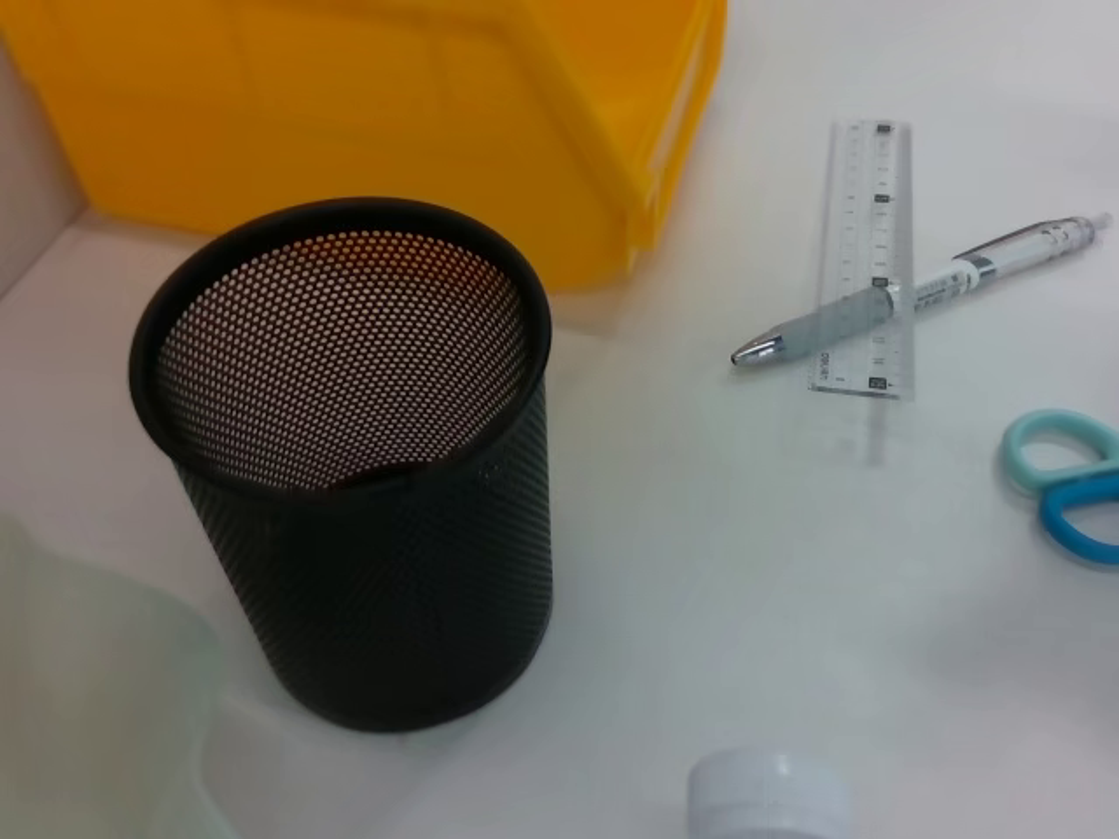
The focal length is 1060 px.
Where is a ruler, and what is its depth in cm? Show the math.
Position in the image: (864, 315)
Edge pixels: (824, 260), (911, 260)
Size in pixels = 911 - 824 = 87 px
Physical size: about 2.8 cm
Depth = focal length * physical size / size in pixels = 1060 * 2.8 / 87 = 34.1 cm
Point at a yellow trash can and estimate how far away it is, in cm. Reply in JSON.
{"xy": [542, 117], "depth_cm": 29.4}
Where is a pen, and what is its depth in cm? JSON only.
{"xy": [1032, 245], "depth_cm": 36.4}
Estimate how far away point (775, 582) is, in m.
0.290
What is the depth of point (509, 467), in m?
0.207
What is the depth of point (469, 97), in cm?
29.7
